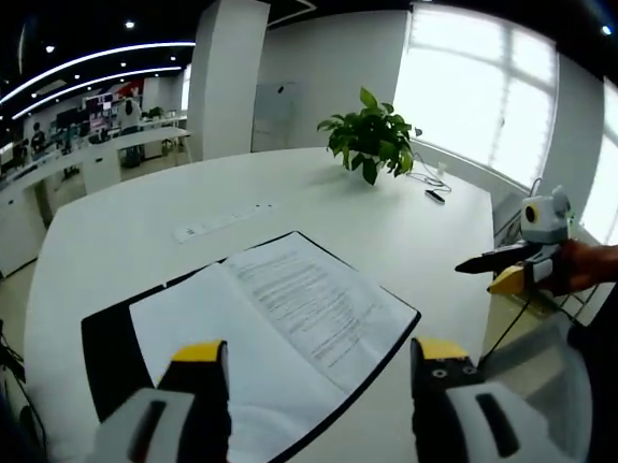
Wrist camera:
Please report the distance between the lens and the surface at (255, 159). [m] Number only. 1.0
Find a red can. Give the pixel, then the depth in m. not found
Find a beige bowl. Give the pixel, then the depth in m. beige bowl not found
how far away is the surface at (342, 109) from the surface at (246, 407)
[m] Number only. 2.9
